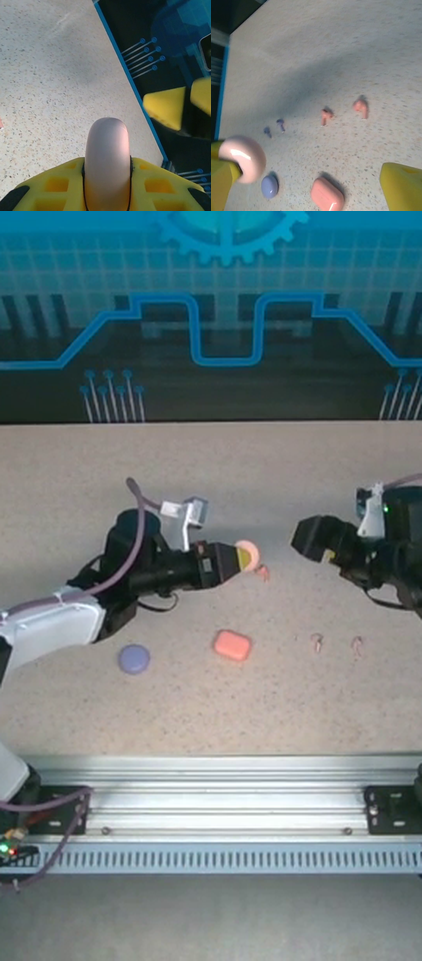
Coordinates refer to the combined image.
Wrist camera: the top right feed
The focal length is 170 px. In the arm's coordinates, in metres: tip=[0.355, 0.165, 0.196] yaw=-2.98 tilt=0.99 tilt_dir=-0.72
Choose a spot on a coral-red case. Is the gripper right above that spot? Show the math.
Coral-red case: at (327, 194)
Going straight down, the gripper lands at: (405, 157)
Error right in the image ≈ -0.114 m
Error up in the image ≈ -0.058 m
Image right, in the arm's axes = (cos(yaw), sin(yaw)) = (cos(-2.98), sin(-2.98)) = (-0.987, -0.161)
Image up, in the arm's axes = (-sin(yaw), cos(yaw)) = (0.161, -0.987)
Move = error right · image right + error up · image up = -0.114 · (-0.987, -0.161) + (-0.058) · (0.161, -0.987) = (0.103, 0.076) m
Goal = tip + move = (0.355, 0.165) + (0.103, 0.076) = (0.458, 0.241) m
Distance to move = √(0.103² + 0.076²) = 0.128 m
Lined up (within 0.02 m)? 0.128 ≥ 0.02, so no
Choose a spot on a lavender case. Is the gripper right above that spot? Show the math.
Lavender case: at (270, 187)
Going straight down, the gripper lands at: (405, 157)
Error right in the image ≈ -0.274 m
Error up in the image ≈ -0.069 m
Image right, in the arm's axes = (cos(yaw), sin(yaw)) = (cos(-2.98), sin(-2.98)) = (-0.987, -0.161)
Image up, in the arm's axes = (-sin(yaw), cos(yaw)) = (0.161, -0.987)
Move = error right · image right + error up · image up = -0.274 · (-0.987, -0.161) + (-0.069) · (0.161, -0.987) = (0.259, 0.112) m
Goal = tip + move = (0.355, 0.165) + (0.259, 0.112) = (0.614, 0.277) m
Distance to move = √(0.259² + 0.112²) = 0.282 m
Lined up (within 0.02 m)? 0.282 ≥ 0.02, so no
